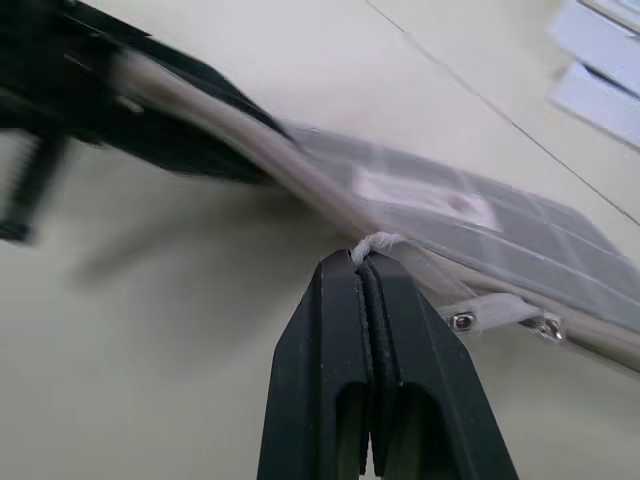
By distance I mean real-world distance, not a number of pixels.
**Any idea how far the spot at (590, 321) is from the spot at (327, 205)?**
3.3 inches

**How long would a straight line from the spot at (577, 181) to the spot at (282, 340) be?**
10.0 inches

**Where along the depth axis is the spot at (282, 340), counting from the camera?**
2.6 inches

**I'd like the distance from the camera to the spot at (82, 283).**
5.6 inches

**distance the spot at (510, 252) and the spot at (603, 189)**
6.8 inches

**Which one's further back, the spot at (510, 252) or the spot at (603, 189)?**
the spot at (603, 189)

